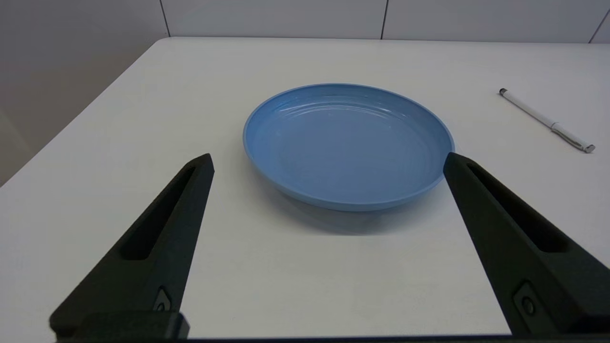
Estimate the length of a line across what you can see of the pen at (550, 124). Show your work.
Actual size ≈ 13.8 cm
Edge pixels: (499, 92), (592, 151)
Apparent size = sqrt((592 - 499)^2 + (151 - 92)^2) = 110 px
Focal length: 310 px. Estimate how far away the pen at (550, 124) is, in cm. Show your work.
Distance from the camera = focal length * actual size / apparent size = 310 * 13.8 / 110 = 38.9 cm
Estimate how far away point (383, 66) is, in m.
0.494
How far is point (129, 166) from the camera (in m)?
0.300
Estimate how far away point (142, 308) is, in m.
0.064
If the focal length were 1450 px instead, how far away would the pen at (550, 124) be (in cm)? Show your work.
Distance from the camera = focal length * actual size / apparent size = 1450 * 13.8 / 110 = 181.9 cm
